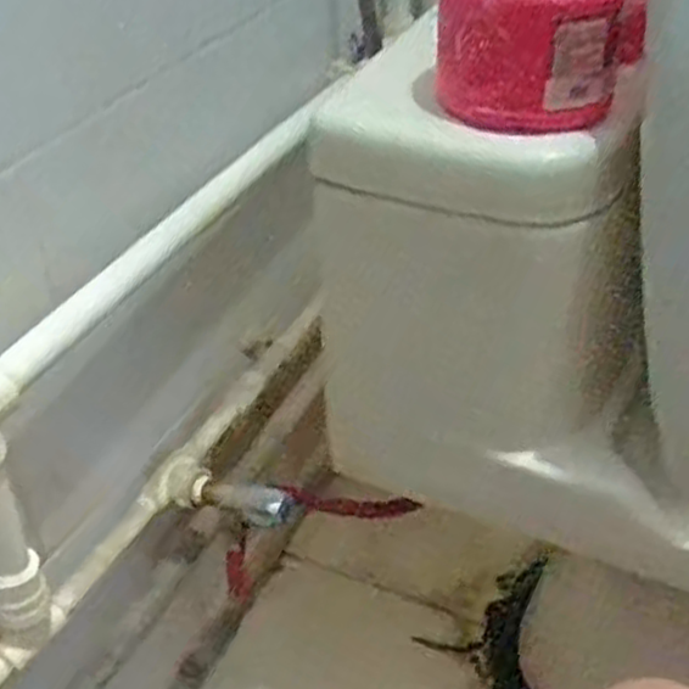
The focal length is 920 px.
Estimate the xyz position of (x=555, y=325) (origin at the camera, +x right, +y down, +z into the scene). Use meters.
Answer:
(0.128, -0.011, 0.552)

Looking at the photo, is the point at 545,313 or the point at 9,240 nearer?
the point at 545,313

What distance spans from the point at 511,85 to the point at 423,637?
73.5 centimetres

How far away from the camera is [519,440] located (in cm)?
61.3

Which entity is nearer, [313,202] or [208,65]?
[313,202]

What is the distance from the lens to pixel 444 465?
2.127ft

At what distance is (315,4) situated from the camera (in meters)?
1.009

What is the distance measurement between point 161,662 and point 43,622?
0.220 m

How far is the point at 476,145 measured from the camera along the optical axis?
0.512 metres

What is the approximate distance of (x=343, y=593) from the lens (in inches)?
42.78

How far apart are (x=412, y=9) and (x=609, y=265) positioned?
640mm

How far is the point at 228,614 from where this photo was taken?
0.881 meters

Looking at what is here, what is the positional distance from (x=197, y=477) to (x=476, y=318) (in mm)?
317

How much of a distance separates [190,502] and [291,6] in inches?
22.68

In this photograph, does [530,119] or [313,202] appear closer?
[530,119]

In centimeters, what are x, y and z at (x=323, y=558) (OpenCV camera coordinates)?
(-2.5, 25.1, 109.7)

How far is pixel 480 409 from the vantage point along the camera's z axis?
62.1cm

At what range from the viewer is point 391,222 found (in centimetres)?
55.5

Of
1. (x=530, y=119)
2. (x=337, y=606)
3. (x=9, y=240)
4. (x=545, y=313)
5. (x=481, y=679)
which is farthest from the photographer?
(x=337, y=606)

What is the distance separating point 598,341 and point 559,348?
0.078ft

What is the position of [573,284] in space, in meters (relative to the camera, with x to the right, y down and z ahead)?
(0.133, -0.035, 0.528)

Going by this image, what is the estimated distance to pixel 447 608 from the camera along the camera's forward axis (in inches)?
41.98

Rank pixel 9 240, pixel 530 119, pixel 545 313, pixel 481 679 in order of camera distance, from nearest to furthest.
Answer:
1. pixel 530 119
2. pixel 545 313
3. pixel 9 240
4. pixel 481 679
